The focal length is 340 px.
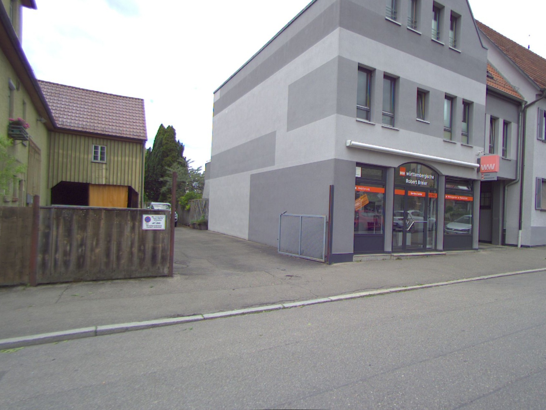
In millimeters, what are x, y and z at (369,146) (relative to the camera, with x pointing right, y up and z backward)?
(2956, 1708, -10151)

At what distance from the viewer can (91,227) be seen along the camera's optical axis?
6.80 metres

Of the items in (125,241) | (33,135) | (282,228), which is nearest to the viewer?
(125,241)

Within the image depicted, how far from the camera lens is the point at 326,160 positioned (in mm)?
9905

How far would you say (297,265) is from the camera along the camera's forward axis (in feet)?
29.0

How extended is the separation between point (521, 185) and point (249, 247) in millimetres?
12956

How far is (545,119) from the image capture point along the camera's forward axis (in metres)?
15.5

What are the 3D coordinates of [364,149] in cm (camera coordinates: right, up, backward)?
(282, 165, -1019)

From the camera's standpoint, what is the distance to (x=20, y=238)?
6289 mm

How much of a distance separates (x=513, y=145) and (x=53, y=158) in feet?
81.8

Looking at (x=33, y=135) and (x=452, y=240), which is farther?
(x=33, y=135)

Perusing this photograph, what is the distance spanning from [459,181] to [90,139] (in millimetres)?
20782

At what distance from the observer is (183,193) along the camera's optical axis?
2533 centimetres

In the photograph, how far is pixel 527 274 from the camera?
8.43m

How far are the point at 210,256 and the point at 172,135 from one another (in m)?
23.4

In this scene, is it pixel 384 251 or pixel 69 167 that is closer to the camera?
pixel 384 251

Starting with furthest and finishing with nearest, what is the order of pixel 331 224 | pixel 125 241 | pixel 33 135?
pixel 33 135 > pixel 331 224 > pixel 125 241

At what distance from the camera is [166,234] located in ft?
24.2

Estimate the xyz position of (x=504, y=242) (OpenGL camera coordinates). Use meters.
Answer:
(11.14, -1.71, -15.56)

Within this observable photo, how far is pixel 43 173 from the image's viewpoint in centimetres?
1969

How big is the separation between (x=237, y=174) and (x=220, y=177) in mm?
2442

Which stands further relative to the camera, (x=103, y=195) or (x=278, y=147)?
(x=103, y=195)

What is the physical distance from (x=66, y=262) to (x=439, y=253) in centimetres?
1096
